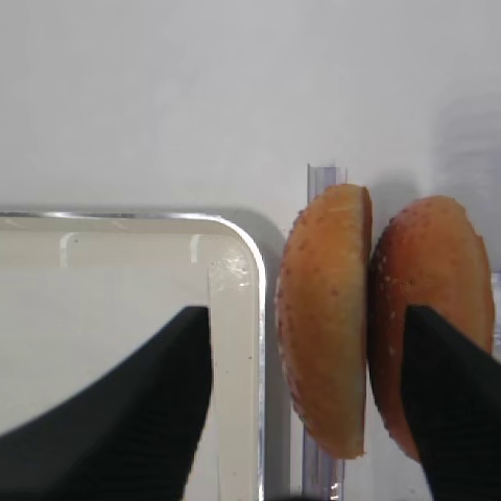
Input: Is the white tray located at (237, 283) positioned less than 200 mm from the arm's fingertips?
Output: yep
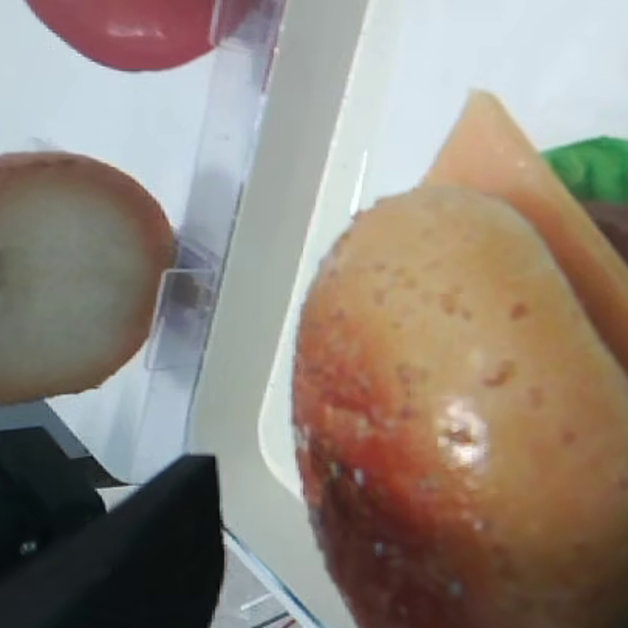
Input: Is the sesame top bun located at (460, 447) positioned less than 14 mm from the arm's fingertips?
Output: nope
